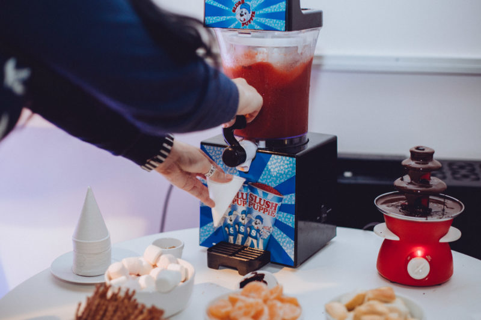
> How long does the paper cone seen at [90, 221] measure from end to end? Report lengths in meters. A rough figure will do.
My estimate is 0.1 meters.
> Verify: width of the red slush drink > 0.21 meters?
No
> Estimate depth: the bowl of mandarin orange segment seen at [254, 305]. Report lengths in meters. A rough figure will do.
Approximately 1.2 meters.
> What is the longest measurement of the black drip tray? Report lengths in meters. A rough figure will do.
My estimate is 0.1 meters.
